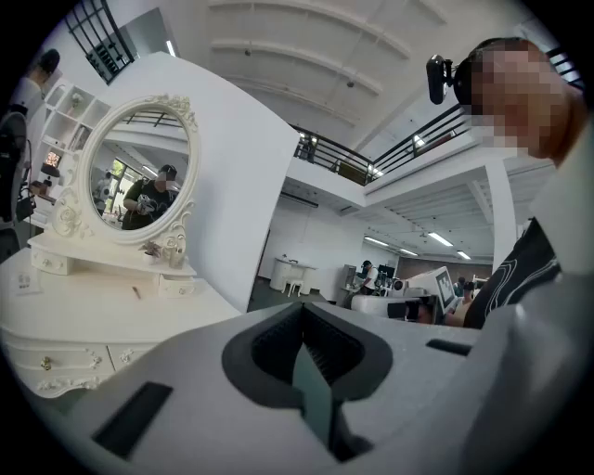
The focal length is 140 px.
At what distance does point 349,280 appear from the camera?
3646 millimetres

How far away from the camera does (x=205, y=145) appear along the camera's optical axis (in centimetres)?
83.1

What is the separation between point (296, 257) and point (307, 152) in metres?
2.656

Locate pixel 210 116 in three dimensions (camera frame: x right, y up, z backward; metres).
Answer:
(-0.732, 0.991, -0.835)

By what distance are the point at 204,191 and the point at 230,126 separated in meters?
0.570

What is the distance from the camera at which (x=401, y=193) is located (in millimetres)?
2018

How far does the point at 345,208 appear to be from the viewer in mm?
3877

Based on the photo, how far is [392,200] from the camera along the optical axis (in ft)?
7.723

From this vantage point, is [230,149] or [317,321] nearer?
[317,321]

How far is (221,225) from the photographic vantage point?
0.852 m

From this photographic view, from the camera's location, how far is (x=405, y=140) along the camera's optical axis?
213.8 centimetres

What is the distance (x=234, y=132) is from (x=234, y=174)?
1.247ft

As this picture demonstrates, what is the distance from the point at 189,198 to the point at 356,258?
436.0cm

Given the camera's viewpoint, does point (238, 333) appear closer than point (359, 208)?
Yes

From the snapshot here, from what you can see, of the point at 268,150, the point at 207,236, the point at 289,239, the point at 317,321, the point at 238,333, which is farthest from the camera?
the point at 289,239

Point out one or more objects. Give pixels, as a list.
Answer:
- table [83,319]

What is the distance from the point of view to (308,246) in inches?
148.13

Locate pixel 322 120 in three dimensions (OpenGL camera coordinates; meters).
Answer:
(0.740, 3.555, -3.560)
